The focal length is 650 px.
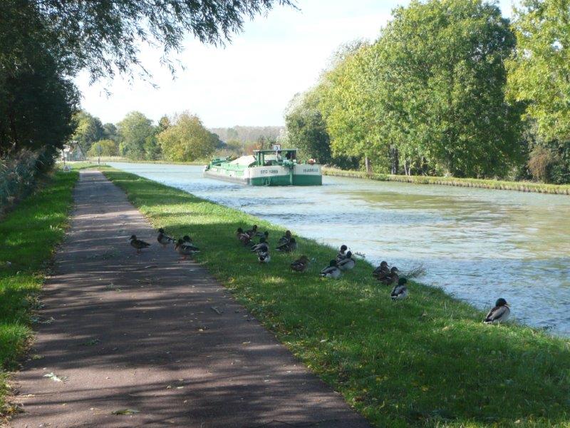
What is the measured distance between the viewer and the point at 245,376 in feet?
21.6

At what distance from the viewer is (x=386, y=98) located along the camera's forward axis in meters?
59.5

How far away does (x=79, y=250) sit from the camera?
15.6 meters

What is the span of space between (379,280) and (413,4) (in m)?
48.9

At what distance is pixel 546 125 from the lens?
40625 mm

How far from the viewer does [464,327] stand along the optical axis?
885 cm

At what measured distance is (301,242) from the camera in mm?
18250

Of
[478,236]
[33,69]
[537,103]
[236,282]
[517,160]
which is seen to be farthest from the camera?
[517,160]

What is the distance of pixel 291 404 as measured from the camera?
229 inches

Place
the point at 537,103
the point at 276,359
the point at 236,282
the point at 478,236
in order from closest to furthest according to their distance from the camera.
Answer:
the point at 276,359, the point at 236,282, the point at 478,236, the point at 537,103

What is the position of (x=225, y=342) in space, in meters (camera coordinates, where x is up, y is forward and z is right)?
(-1.54, 7.78, -0.71)

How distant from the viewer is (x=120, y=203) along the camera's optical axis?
30.1m

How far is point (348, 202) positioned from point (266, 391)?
1277 inches

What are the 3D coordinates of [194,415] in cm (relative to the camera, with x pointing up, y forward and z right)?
(-174, 562, -78)

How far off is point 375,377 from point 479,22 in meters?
50.5

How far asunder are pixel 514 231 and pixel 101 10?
56.9ft

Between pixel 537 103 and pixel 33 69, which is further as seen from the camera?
pixel 537 103

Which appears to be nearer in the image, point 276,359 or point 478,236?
point 276,359

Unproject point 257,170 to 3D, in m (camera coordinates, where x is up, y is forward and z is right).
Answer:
(3.89, 58.53, -2.48)

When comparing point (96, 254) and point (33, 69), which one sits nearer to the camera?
point (96, 254)

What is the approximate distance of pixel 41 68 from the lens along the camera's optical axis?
21.8m

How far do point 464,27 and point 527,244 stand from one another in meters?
35.4

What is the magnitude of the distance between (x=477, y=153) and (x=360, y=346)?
50300 millimetres
